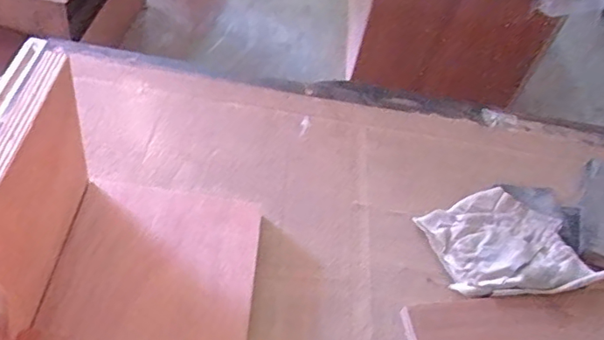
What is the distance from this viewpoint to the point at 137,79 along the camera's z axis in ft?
2.294

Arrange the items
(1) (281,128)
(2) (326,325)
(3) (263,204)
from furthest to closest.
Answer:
(1) (281,128), (3) (263,204), (2) (326,325)

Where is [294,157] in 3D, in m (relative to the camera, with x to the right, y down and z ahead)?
(-0.009, -0.014, 0.647)

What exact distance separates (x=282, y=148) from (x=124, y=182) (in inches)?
7.23

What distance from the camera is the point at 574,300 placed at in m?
0.534

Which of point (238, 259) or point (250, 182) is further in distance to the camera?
point (250, 182)

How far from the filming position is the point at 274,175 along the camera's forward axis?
62.2 centimetres

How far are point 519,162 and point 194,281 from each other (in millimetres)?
417

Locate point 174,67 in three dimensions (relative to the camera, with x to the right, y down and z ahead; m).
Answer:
(-0.171, -0.137, 0.743)

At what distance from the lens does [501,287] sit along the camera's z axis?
52.9 centimetres

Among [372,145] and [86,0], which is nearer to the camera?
[372,145]

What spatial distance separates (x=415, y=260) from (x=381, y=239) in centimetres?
4.1

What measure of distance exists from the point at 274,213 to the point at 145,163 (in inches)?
6.09

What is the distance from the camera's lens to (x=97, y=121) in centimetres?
64.1

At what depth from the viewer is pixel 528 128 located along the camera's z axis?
716mm

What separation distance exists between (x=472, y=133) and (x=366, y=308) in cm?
30.2

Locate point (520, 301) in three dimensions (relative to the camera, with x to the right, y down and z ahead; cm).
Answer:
(20.6, 12.3, 52.7)

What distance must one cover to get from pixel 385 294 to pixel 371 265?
0.035 meters

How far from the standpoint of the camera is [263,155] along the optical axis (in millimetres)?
640

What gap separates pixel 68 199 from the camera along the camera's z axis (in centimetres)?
50.0

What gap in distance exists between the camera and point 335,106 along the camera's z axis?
2.316 ft

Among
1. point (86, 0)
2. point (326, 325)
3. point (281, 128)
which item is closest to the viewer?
point (326, 325)

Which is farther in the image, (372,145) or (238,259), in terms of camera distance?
(372,145)
